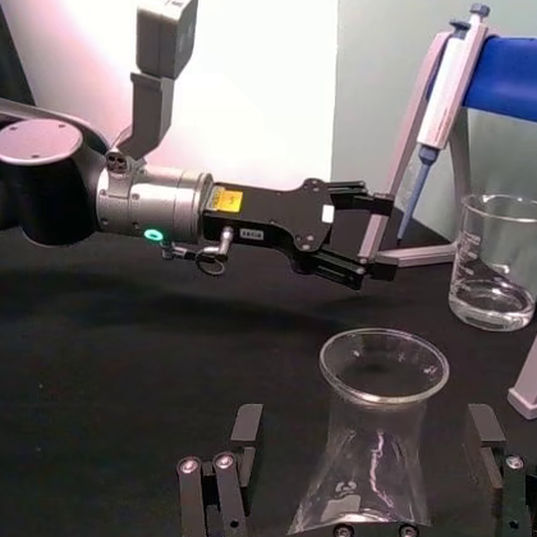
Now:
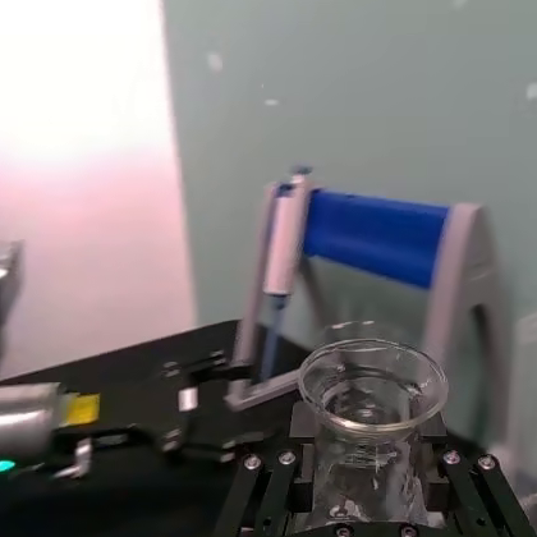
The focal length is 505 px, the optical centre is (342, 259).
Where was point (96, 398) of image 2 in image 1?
[240, 195]
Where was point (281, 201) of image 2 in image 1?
[453, 43]
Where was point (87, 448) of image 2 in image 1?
[230, 234]
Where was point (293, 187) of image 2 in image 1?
[468, 28]
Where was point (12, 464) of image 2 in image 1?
[166, 236]
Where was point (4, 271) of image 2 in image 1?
[183, 14]
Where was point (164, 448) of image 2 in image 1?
[299, 248]
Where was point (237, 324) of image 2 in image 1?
hidden
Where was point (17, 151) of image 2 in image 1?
hidden
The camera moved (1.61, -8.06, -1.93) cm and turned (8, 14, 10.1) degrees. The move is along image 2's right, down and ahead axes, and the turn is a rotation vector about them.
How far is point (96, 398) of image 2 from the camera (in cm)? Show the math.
Match in image 1: (240, 195)
Lens distortion: small
Without the rotation = (240, 195) rotated by (-8, -14, -10.1) degrees = (99, 295)
Shift in y = 295 - 398 = -103 px
Pixels from centre = 295 - 259 = 36 px
Depth = (focal length * move down - pixels from centre * move ahead) / shift = (505 * (-8.06) - 36 * (-1.93)) / (-103) = (-4070.3 - (-69.48)) / (-103) = -4000.82 / (-103) = 38.8 cm
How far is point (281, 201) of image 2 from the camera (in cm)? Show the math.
Match in image 1: (453, 43)
Lens distortion: small
Without the rotation = (453, 43) rotated by (-8, -14, -10.1) degrees = (295, 120)
Shift in y = 120 - 201 = -81 px
Pixels from centre = 120 - 259 = -139 px
Depth = (focal length * move down - pixels from centre * move ahead) / shift = (505 * (-8.06) - (-139) * (-1.93)) / (-81) = (-4070.3 - 268.27) / (-81) = -4338.57 / (-81) = 53.6 cm
